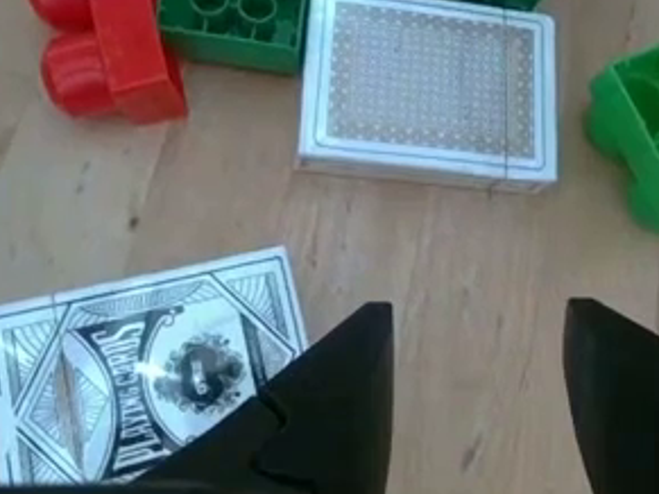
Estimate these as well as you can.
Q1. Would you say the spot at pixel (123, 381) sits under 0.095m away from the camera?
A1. No.

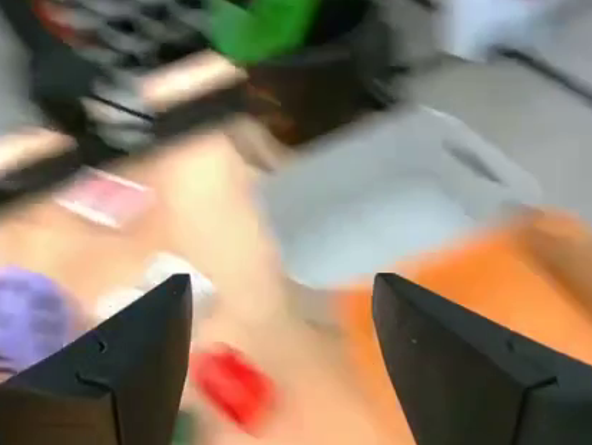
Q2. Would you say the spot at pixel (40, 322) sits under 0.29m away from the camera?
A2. No.

